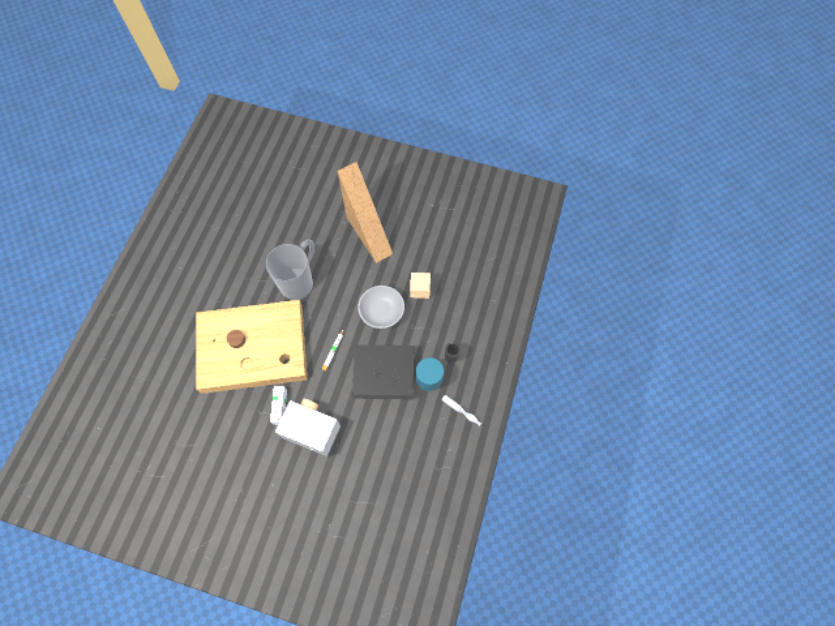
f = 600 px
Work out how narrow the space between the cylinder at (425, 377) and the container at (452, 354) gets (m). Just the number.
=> 0.022
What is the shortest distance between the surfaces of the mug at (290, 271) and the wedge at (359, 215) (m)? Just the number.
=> 0.096
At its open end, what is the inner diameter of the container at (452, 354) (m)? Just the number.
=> 0.023
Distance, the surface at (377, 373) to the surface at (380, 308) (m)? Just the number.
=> 0.146
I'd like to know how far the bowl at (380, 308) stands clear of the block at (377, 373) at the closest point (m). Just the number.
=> 0.035
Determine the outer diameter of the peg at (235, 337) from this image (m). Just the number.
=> 0.033
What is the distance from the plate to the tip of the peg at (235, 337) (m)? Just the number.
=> 0.015
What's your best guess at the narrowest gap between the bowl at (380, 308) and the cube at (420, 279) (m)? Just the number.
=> 0.019
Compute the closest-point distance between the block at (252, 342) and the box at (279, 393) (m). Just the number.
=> 0.013
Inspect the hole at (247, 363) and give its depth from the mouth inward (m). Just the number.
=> 0.007
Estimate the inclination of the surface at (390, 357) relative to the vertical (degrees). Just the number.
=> 90
